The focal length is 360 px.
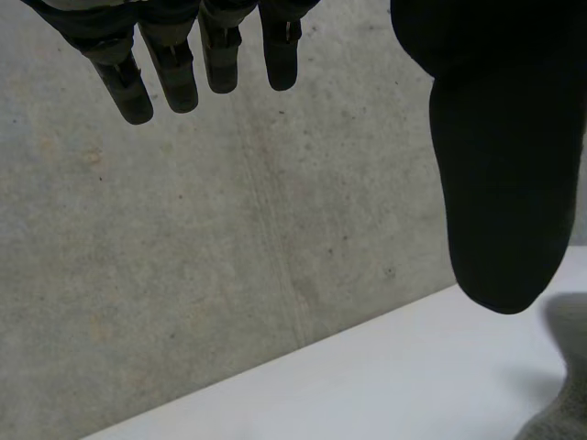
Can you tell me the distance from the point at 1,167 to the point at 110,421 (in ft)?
1.357

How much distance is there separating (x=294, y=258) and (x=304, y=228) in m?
0.057

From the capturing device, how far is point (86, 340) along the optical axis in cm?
54.6

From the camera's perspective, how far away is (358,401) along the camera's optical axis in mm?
470

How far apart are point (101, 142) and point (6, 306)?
10.87 inches

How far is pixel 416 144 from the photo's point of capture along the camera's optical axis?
0.751m

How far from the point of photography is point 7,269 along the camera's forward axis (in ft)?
1.697

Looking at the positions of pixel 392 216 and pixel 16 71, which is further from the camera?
pixel 392 216

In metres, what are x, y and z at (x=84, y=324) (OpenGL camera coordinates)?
(-0.320, -0.155, -0.546)

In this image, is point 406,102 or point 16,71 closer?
point 16,71

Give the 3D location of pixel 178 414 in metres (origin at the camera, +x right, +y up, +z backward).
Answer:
(-0.172, -0.285, -0.531)

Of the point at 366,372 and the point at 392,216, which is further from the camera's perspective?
the point at 392,216

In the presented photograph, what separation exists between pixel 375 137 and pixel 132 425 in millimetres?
653

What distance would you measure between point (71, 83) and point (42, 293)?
12.71 inches

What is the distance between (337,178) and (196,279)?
0.319 metres

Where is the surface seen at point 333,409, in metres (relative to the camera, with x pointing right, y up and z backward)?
(0.051, -0.244, -0.468)

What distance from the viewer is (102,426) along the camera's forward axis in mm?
545

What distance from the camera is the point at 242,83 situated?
639 mm

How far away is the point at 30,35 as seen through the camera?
21.16 inches

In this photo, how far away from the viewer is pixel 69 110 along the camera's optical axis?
0.550m

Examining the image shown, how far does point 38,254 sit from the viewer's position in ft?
1.738
